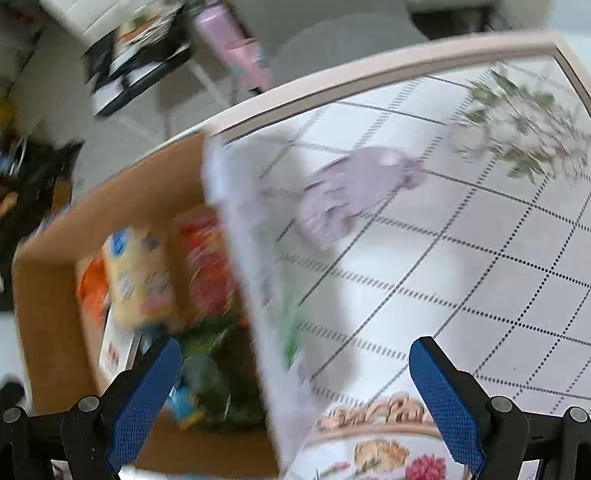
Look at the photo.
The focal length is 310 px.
* **depth of pixel (527, 234):** 23.7 centimetres.
* **lilac cloth (x, y):** (356, 189)
* **distance from camera to pixel (389, 125):** 28.8 centimetres.
